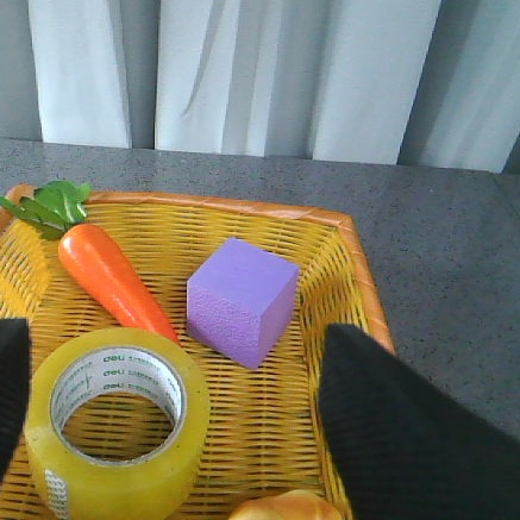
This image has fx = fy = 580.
sideways move needed to align with the cube in cm? Reply in plain English.
Something like 4.0 centimeters right.
sideways move needed to align with the tape in cm? Reply in plain English.
Something like 4.8 centimeters left.
sideways move needed to align with the carrot @ (92, 257) in cm? Reply in plain English.
Something like 6.9 centimeters left.
sideways move needed to align with the yellow basket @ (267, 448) in cm? Reply in plain English.
Something like 5.5 centimeters right.
